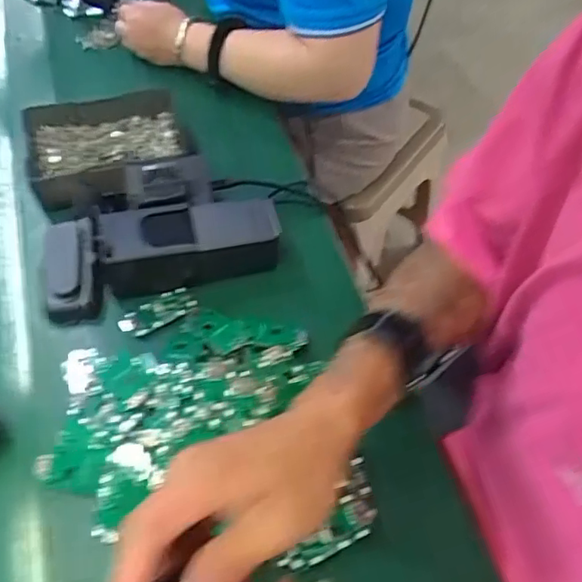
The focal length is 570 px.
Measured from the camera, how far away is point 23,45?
0.747 meters

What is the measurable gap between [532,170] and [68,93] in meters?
0.702

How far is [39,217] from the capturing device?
59.5 centimetres

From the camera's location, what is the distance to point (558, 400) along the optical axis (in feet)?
1.063

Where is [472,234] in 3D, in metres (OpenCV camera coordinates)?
(0.124, -0.039, 0.393)

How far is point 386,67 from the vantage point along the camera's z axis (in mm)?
797

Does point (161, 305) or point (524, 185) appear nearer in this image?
point (524, 185)

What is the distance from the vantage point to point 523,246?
366 millimetres

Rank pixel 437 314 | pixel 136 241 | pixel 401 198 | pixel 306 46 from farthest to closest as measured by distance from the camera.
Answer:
pixel 401 198
pixel 306 46
pixel 136 241
pixel 437 314

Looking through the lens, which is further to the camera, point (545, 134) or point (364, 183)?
point (364, 183)

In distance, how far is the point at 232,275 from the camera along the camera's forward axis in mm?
536

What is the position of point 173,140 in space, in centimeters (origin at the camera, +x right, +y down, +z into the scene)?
(-12.9, -16.6, 62.3)

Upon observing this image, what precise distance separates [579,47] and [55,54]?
2.248 feet

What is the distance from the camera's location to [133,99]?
2.108ft

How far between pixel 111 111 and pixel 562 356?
1.745ft

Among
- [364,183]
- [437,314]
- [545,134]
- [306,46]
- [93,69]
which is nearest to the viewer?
[545,134]

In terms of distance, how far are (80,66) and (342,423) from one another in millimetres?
681

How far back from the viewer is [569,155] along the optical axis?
1.017 ft

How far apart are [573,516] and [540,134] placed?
219 millimetres

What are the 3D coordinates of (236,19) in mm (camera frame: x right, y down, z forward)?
(-69, -344, 716)

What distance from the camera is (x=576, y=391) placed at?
306 mm

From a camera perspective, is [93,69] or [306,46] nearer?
[306,46]

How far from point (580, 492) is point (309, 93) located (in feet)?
1.621
